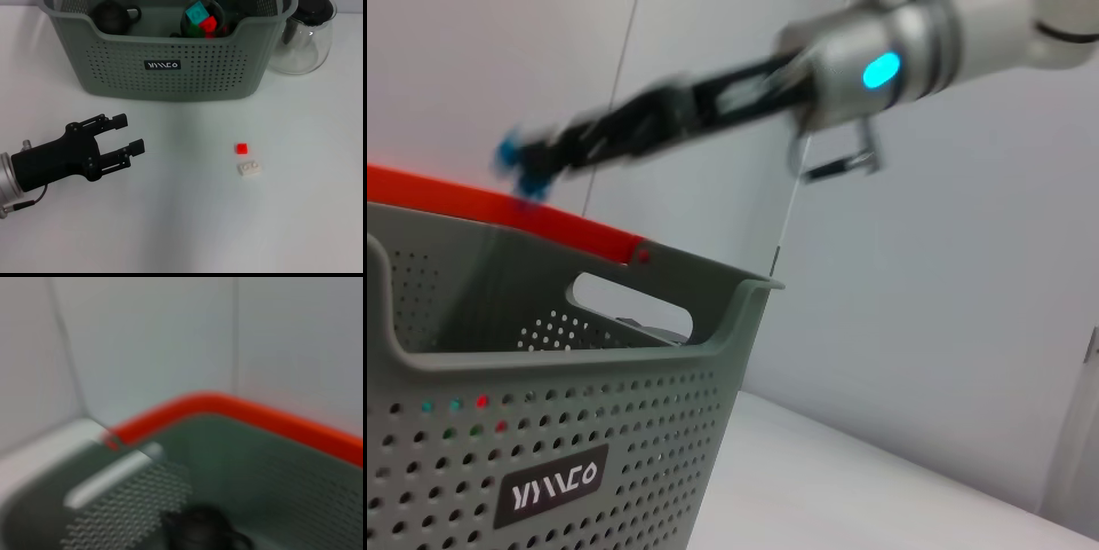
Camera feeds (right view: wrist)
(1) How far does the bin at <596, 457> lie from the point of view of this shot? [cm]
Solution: 29.5 cm
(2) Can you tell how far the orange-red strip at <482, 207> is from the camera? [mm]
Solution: 510 mm
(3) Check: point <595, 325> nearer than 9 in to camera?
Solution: No
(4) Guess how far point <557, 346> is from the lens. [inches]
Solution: 20.1 in
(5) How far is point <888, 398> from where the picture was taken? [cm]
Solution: 88.7 cm
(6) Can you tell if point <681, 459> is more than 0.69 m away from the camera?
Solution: No
